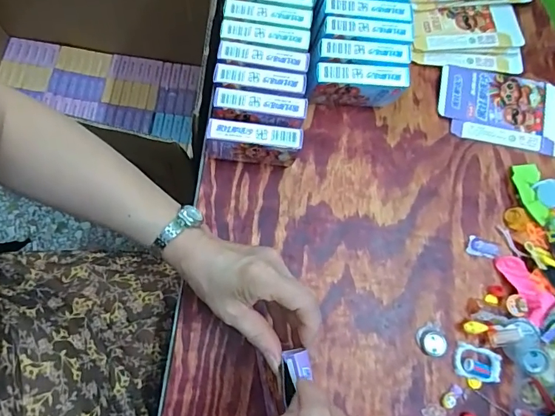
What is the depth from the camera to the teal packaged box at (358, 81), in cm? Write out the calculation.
Opposite edges: (307, 81), (408, 87)
Real size across the line of sight ≈ 10.8 cm
Size in pixels = sqrt((408 - 307)^2 + (87 - 81)^2) = 101 px
Focal length ≈ 440 px
Distance from the camera = focal length * real size / size in pixels = 440 * 10.8 / 101 = 47.0 cm
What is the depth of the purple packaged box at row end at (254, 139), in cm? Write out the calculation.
Opposite edges: (205, 137), (301, 148)
Real size across the line of sight ≈ 9.9 cm
Size in pixels = sqrt((301 - 205)^2 + (148 - 137)^2) = 97 px
Distance from the camera = focal length * real size / size in pixels = 440 * 9.9 / 97 = 44.9 cm
